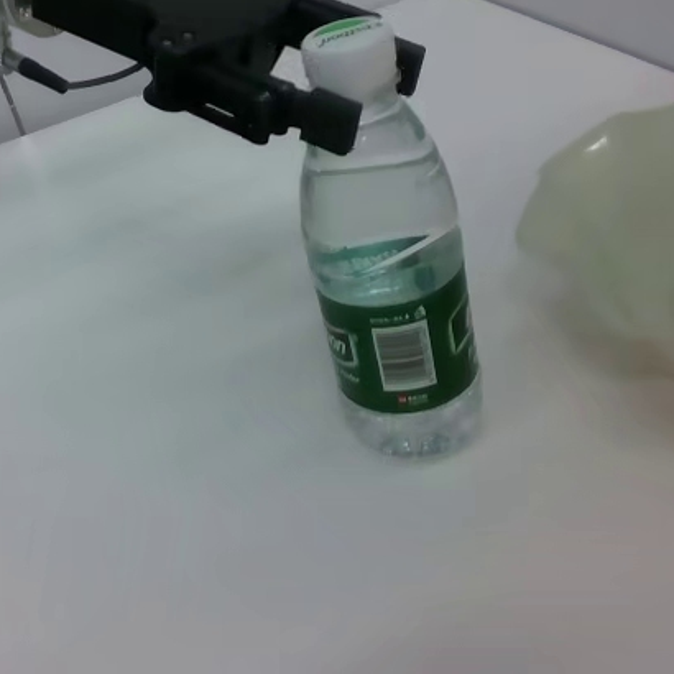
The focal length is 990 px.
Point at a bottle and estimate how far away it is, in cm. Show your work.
Location: (393, 296)
Edges: (344, 20), (420, 455)
Size in pixels = sqrt((420 - 344)^2 + (455 - 20)^2) = 442 px
Actual size ≈ 17.8 cm
Depth = focal length * actual size / size in pixels = 990 * 17.8 / 442 = 39.9 cm
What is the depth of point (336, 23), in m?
0.35
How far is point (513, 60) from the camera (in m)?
0.74
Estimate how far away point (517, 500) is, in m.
0.39
